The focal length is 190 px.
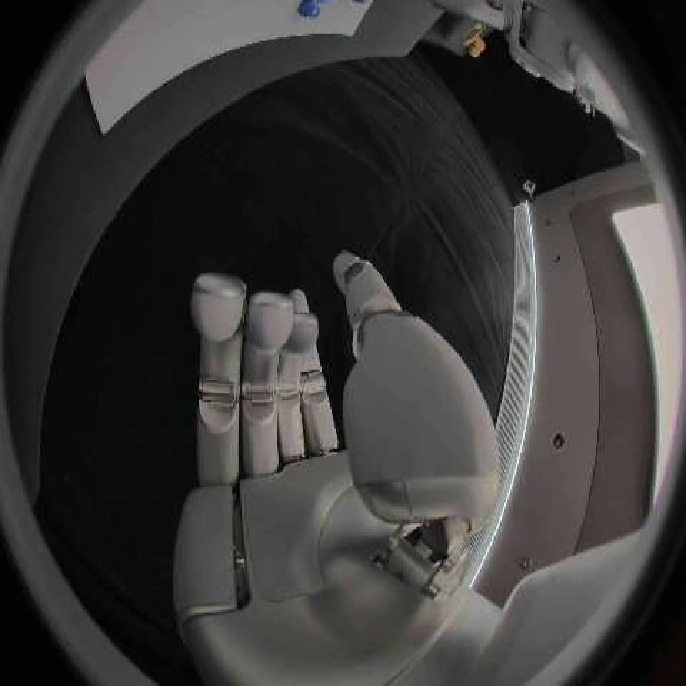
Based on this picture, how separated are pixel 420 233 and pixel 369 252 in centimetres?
34.5

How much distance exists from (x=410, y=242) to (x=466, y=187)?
0.87 meters

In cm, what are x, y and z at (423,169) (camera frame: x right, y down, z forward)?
(49.5, -79.7, 86.8)

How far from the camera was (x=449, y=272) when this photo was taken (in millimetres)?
928

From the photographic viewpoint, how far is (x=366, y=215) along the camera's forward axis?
712mm

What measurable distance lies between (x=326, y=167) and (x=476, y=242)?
1.12 meters

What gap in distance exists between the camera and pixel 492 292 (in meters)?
1.16

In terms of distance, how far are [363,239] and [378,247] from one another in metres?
0.07

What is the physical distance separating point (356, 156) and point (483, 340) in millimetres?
1186

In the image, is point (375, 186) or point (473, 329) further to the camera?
point (473, 329)

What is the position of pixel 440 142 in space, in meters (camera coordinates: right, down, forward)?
(0.739, -1.150, 0.970)

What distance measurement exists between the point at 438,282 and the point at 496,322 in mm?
788

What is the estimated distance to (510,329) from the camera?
52.41 inches

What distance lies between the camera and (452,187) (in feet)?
3.22

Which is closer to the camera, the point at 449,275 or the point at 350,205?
the point at 350,205

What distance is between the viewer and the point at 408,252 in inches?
31.69

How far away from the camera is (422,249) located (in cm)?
84.5

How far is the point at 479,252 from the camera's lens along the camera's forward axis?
109.3cm

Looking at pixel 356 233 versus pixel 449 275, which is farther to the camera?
pixel 449 275

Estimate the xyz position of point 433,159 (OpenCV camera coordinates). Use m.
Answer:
(0.609, -0.931, 0.916)

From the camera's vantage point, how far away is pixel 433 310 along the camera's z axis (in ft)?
2.86
